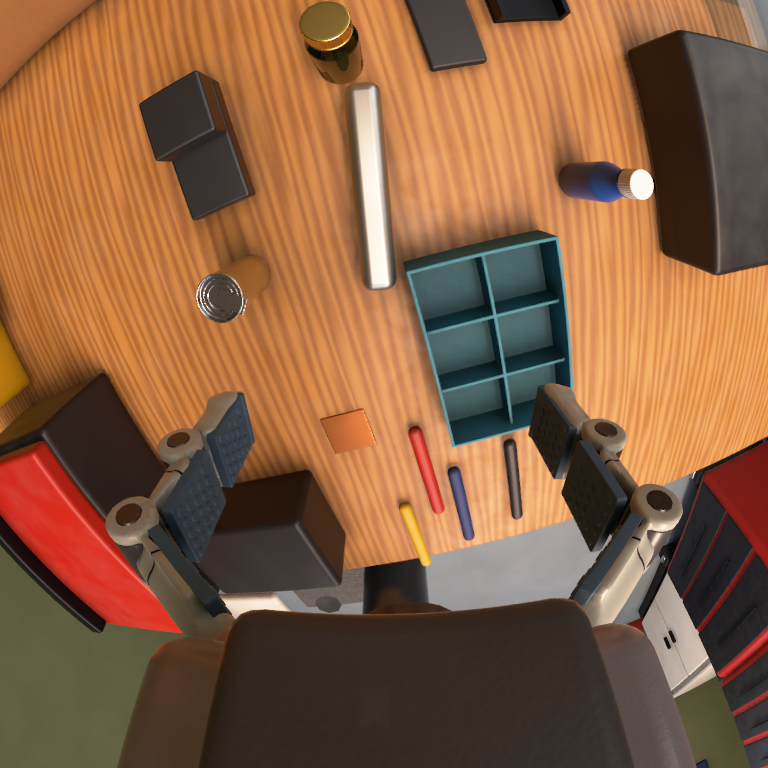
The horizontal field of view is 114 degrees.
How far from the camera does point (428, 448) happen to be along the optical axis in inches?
17.04

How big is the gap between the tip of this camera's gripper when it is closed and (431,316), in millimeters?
232

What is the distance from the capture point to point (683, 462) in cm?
45.9

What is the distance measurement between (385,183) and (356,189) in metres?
0.02

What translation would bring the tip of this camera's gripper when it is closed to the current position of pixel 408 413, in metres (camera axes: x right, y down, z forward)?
(0.023, 0.021, 0.271)

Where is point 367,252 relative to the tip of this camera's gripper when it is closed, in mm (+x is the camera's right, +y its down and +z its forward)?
(-16, -117, 162)

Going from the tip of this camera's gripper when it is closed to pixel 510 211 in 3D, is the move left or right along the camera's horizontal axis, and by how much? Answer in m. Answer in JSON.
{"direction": "right", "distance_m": 0.110}

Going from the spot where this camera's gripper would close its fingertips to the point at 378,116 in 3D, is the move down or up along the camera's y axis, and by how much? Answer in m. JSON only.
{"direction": "up", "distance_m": 0.217}

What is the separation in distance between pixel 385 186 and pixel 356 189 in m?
0.02

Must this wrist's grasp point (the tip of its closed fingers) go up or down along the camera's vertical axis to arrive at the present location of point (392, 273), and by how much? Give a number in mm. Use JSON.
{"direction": "up", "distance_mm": 102}

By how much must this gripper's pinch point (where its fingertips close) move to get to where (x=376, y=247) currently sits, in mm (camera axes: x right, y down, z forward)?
(-9, -121, 160)

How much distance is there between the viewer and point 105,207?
0.967 feet

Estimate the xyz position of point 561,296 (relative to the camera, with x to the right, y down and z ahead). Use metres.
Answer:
(0.154, -0.076, 0.307)

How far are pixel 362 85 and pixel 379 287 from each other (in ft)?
0.56

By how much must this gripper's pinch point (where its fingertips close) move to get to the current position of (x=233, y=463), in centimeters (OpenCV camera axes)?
(-5.4, 1.6, -1.7)

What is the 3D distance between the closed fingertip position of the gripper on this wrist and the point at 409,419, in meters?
0.28

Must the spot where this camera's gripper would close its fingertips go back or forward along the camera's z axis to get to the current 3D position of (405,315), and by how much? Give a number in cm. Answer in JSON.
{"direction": "forward", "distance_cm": 21.9}

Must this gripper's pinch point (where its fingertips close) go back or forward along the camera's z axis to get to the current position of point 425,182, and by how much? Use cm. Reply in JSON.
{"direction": "forward", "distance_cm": 16.0}

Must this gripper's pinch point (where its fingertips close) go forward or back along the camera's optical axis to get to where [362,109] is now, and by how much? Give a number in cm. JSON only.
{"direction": "forward", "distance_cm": 10.5}

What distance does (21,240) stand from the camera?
298mm
